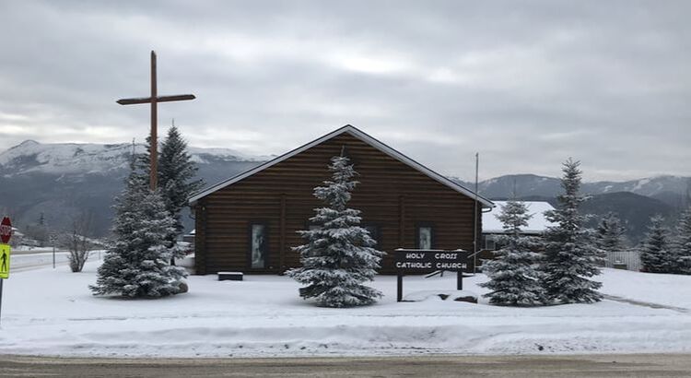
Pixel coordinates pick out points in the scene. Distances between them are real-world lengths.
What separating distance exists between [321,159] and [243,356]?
17.4m

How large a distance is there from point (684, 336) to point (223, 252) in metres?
18.6

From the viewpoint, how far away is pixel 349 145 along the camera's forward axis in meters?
28.5

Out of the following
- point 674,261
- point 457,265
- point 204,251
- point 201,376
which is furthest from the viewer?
point 674,261

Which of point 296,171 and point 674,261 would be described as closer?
point 296,171

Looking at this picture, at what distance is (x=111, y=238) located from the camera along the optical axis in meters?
23.4

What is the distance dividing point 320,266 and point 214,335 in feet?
19.9

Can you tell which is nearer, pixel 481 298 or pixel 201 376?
pixel 201 376

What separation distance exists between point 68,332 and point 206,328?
8.37 ft

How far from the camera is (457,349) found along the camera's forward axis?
12570mm

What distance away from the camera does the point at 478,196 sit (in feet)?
95.0

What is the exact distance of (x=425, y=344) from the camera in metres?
12.9

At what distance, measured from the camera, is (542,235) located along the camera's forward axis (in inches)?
773

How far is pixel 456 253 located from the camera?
1881 cm

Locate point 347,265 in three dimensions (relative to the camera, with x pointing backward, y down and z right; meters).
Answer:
(-18.64, 2.15, 0.07)

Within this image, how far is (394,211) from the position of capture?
2883 cm

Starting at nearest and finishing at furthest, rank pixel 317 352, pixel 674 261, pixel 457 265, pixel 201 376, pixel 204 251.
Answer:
pixel 201 376 < pixel 317 352 < pixel 457 265 < pixel 204 251 < pixel 674 261

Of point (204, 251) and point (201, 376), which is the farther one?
point (204, 251)

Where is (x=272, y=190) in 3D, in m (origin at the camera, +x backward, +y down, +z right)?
(-28.11, 0.06, -3.12)

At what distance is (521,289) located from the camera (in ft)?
60.1

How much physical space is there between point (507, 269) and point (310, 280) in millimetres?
5499

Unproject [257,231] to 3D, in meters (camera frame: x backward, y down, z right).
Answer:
(-28.09, 1.82, -3.74)

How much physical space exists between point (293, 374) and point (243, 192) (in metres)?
18.7
